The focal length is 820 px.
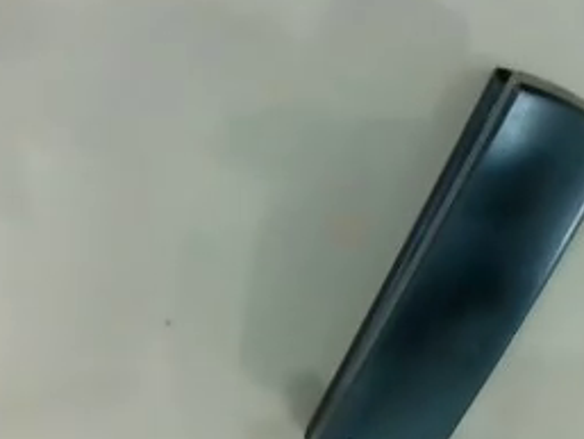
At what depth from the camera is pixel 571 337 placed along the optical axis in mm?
226

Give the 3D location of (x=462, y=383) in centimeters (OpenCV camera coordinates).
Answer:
(3.9, 3.8, 18.6)

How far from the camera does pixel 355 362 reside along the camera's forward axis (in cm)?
19.9

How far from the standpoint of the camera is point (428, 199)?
22.5 centimetres

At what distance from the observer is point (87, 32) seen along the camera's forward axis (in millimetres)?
237

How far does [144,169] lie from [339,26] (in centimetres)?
6.9

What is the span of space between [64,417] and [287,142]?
0.355ft

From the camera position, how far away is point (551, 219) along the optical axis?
17.2cm

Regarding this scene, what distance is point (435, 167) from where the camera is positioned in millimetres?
227

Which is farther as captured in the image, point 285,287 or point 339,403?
point 285,287

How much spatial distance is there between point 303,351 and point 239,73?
0.265 feet

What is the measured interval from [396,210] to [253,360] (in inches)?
2.35

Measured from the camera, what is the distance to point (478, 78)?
224 millimetres

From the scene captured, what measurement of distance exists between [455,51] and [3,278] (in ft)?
0.49

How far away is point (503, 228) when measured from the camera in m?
0.17

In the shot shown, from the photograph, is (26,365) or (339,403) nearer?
(339,403)

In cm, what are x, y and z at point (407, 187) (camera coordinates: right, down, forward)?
(3.2, -0.9, 22.8)

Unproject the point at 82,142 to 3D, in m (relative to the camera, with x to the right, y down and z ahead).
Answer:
(-0.062, -0.023, 0.238)

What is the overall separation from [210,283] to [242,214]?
0.02 metres

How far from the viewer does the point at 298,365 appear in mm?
235

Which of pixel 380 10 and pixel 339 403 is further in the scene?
pixel 380 10
